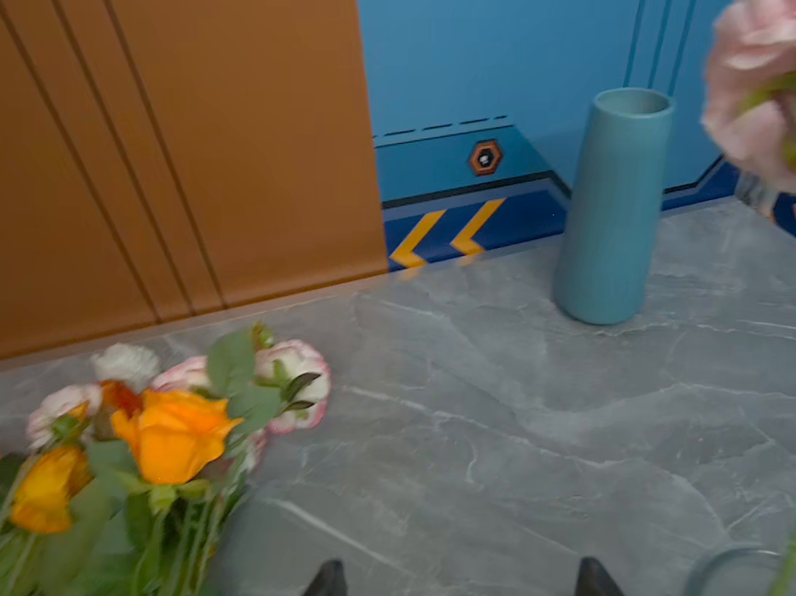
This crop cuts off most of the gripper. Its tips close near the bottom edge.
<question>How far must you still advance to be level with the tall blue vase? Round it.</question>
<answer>39 centimetres</answer>
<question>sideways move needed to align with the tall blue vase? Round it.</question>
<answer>15 centimetres to the right</answer>
